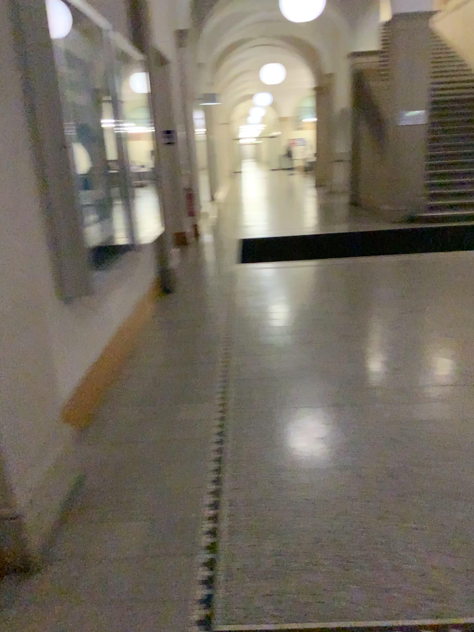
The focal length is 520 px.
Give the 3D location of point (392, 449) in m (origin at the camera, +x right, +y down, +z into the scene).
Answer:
(0.74, 0.66, 2.48)

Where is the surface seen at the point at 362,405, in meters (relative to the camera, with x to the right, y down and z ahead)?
(0.71, 0.53, 2.92)

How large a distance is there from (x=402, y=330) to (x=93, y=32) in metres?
3.00

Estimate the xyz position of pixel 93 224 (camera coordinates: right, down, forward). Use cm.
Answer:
(-94, -56, 347)

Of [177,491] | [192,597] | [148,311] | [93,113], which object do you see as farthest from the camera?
[148,311]

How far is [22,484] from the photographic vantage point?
1.96m

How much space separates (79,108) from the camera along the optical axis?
10.4 feet

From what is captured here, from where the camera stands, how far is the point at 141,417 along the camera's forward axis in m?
2.91

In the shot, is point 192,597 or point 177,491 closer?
point 192,597

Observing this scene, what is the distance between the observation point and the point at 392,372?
3305 mm

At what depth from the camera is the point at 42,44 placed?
259cm

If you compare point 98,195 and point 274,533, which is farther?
point 98,195

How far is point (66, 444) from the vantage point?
8.65ft

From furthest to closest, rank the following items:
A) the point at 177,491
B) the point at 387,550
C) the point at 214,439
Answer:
1. the point at 214,439
2. the point at 177,491
3. the point at 387,550

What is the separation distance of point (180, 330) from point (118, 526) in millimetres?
2323

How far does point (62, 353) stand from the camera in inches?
115

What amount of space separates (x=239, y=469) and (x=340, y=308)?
251cm

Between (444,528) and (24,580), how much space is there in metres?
1.53

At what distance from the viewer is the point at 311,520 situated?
79.8 inches

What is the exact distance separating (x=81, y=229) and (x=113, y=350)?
3.67 feet

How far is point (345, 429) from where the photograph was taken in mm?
2674

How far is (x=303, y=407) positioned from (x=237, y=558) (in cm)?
117

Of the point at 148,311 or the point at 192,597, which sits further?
the point at 148,311
